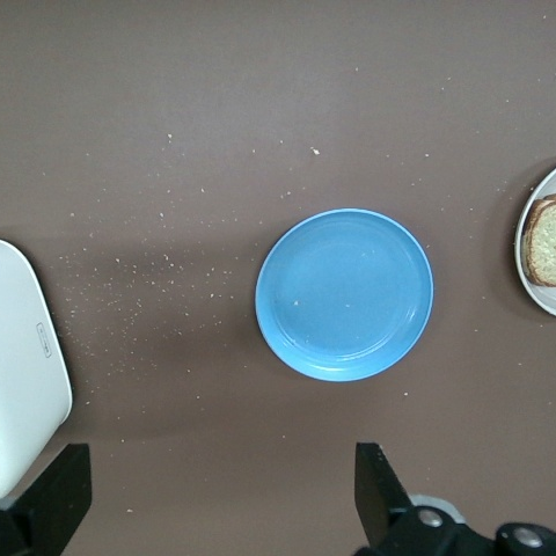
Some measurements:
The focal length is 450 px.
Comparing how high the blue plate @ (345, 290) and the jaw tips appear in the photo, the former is higher.
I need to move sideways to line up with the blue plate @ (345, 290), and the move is 11.5 centimetres right.
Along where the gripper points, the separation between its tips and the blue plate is 35.0 centimetres.
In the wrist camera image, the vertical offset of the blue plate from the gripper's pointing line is 2.3 centimetres up.
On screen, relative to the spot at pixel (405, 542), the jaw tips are higher.
